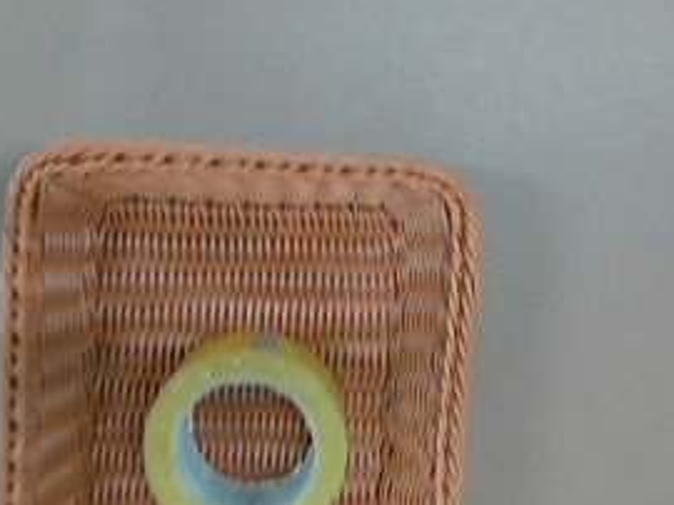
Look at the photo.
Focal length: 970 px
Operator: Not the pixel distance, the real one: how far is the tape at [245, 436] from the spot at [505, 78]?
[A] 0.26 meters
[B] 0.55 meters
[C] 0.38 meters
Robot: A
Operator: How far does the camera sit from the tape at [245, 436]?
[A] 0.59 meters
[B] 0.33 meters
[C] 1.05 meters
[D] 1.86 meters
Robot: A
Operator: From the viewpoint of this shot, is the spot at [268, 178] under 0.3 meters away?
[A] No
[B] Yes
Robot: A
Operator: At what distance from the camera does the spot at [660, 246] appear?
[A] 0.57 meters
[B] 0.86 meters
Robot: A
Operator: What depth would a depth sensor at the camera report for the spot at [550, 451]?
[A] 1.26 meters
[B] 0.59 meters
Robot: B
Operator: Give me the direct distance from the spot at [141, 186] to the spot at [468, 266].
[A] 0.19 meters
[B] 0.34 meters
Robot: A
